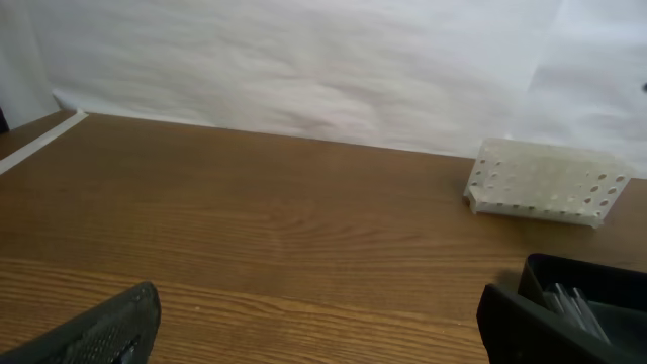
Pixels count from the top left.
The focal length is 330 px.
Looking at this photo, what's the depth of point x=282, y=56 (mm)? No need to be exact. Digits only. 571
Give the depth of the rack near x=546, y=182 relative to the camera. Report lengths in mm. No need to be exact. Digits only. 442
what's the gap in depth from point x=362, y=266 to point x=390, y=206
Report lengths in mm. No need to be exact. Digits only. 105
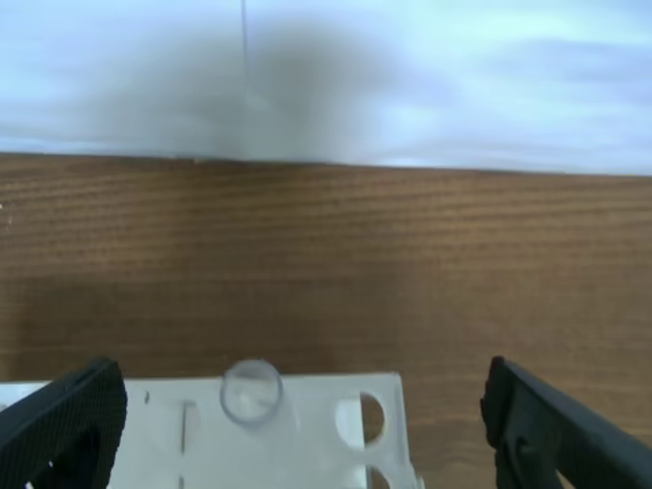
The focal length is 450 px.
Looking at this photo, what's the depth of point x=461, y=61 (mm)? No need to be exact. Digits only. 225
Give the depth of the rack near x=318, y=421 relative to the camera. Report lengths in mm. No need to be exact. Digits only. 152
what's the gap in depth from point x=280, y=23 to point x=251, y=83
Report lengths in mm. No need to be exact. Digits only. 31
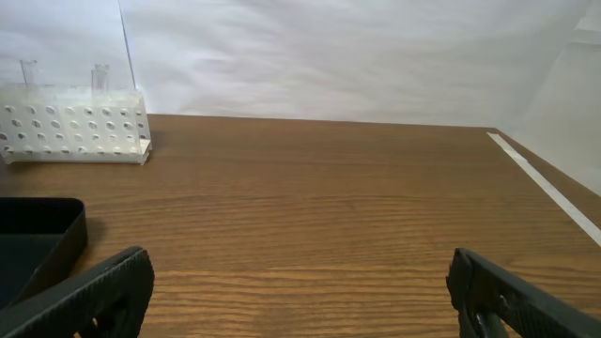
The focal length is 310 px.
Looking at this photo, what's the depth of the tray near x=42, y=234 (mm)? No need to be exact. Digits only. 317
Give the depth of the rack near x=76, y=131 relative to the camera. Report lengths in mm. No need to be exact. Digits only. 416
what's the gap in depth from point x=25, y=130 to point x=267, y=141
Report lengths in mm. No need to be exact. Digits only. 141
